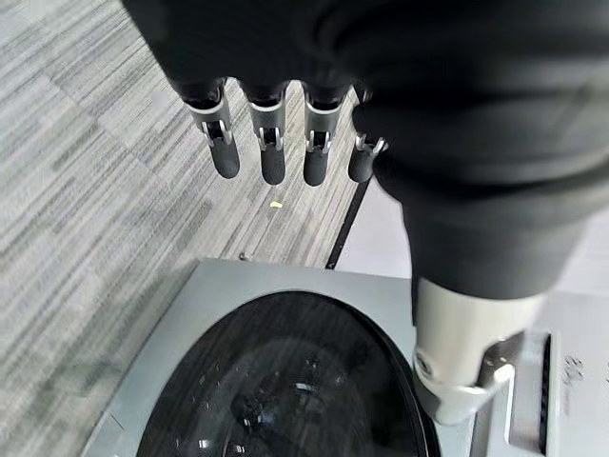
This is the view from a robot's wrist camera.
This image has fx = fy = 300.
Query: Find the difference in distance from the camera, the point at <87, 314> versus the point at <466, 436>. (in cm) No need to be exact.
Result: 28 cm
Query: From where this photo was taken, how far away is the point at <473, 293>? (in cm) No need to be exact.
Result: 7 cm
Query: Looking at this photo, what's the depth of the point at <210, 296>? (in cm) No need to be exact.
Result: 64 cm
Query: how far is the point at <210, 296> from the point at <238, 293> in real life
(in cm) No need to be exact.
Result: 8 cm
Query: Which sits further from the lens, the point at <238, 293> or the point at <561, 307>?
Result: The point at <238, 293>
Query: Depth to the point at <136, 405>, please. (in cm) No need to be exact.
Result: 55 cm
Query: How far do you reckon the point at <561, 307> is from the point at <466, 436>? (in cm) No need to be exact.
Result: 18 cm
